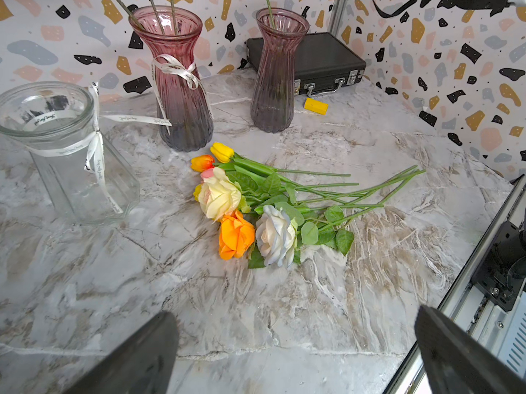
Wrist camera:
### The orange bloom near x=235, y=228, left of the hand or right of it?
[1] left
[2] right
[1] left

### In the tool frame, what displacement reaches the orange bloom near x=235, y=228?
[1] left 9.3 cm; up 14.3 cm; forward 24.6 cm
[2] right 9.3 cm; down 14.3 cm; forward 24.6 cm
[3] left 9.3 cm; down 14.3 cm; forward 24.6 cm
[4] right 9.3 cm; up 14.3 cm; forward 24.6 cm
[3] left 9.3 cm; down 14.3 cm; forward 24.6 cm

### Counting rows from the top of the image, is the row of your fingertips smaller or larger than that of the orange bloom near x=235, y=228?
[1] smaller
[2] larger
[2] larger

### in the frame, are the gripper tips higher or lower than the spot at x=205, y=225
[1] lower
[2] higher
[1] lower

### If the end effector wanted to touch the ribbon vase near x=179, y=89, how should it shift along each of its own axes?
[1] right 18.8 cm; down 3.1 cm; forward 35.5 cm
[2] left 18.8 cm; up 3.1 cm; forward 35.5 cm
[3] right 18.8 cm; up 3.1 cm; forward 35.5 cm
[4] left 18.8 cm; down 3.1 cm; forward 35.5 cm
[2] left 18.8 cm; up 3.1 cm; forward 35.5 cm

